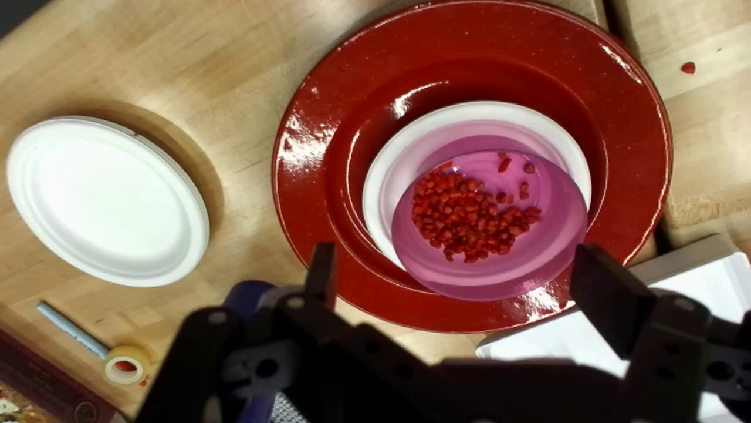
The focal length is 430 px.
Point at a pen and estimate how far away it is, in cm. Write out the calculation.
Pixel: (73, 329)
Edge pixels: (38, 305), (106, 354)
Apparent size = √((106 - 38)² + (354 - 305)²) = 84 px
Real size ≈ 8.4 cm
Depth = focal length · real size / apparent size = 430 · 8.4 / 84 = 43.0 cm
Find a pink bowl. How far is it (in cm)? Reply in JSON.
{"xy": [516, 276], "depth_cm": 31.0}
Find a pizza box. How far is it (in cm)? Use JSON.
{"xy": [44, 376], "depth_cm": 48.6}
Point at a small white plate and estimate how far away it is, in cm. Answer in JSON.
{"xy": [481, 110], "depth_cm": 25.9}
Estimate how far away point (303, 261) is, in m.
0.333
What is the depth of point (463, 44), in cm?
24.2
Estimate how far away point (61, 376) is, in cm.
50.2
